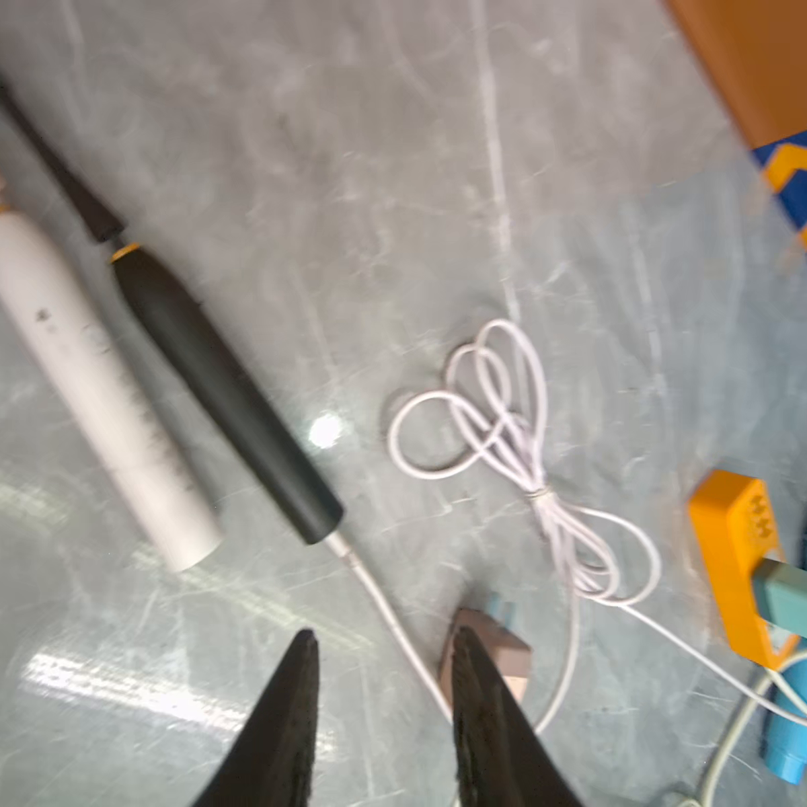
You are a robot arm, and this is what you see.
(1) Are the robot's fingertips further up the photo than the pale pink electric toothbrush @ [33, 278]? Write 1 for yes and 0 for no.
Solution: 0
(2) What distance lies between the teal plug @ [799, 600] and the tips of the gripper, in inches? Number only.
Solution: 14.8
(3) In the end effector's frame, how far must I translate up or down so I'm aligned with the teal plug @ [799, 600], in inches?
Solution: down: 6.9
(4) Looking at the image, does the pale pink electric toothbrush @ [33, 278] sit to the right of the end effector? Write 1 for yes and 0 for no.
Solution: 0
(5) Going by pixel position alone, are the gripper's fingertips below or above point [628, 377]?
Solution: below
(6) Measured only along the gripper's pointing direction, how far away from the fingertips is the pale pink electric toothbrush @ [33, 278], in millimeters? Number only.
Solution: 92
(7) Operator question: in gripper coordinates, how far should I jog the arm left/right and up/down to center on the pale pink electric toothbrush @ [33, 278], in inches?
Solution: left: 4.8; up: 2.0
